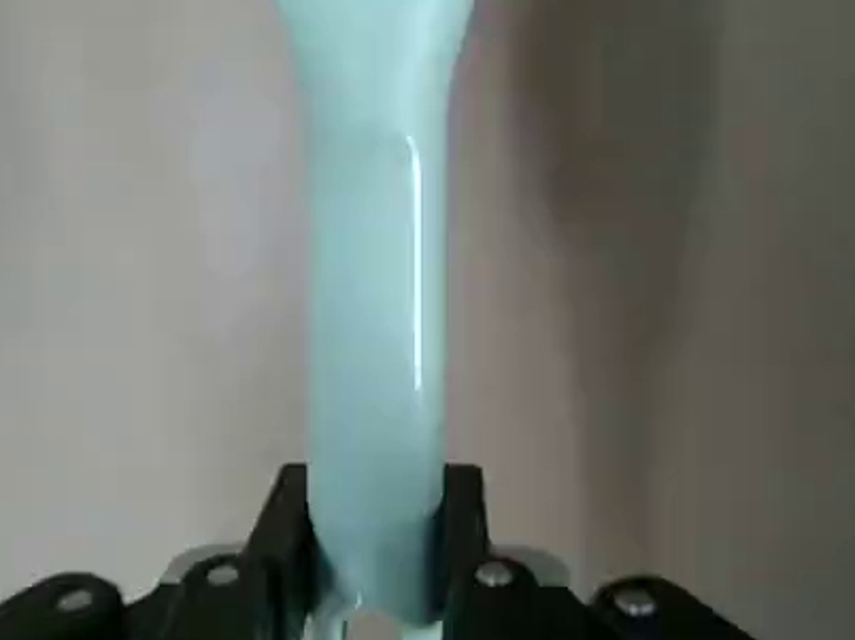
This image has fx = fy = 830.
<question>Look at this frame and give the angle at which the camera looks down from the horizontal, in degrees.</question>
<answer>64</answer>
